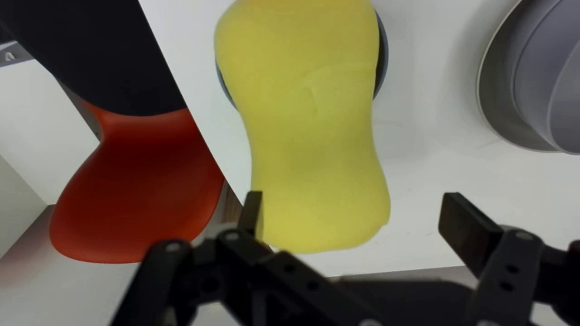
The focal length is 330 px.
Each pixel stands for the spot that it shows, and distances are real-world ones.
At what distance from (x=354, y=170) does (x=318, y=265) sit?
41.7 cm

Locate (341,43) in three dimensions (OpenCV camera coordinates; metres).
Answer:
(0.036, -0.087, 0.239)

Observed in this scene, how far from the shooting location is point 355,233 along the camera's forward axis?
0.286 metres

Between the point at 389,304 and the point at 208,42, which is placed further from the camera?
the point at 208,42

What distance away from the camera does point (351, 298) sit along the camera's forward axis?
0.078 metres

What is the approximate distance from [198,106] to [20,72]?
64.1cm

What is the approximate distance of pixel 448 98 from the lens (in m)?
0.402

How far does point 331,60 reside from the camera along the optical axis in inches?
9.69

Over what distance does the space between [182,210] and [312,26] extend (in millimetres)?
456

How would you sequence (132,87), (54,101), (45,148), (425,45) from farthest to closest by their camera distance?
(45,148)
(54,101)
(132,87)
(425,45)

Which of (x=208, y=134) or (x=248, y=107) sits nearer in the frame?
(x=248, y=107)

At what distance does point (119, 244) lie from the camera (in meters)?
0.618

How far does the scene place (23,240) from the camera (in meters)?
1.128

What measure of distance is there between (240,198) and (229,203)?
38.5 cm

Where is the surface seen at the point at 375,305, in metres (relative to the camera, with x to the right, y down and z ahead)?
(0.021, 0.035, 0.081)

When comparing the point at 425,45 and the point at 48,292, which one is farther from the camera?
the point at 48,292

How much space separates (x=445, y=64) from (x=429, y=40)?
0.116 feet

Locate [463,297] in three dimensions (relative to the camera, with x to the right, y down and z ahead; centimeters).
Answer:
(4.6, 3.6, 8.9)

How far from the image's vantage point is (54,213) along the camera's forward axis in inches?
26.27

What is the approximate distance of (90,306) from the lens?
870mm

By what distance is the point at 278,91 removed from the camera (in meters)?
0.254

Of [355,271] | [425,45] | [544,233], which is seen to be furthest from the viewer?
[355,271]

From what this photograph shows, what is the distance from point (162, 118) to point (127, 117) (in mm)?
92
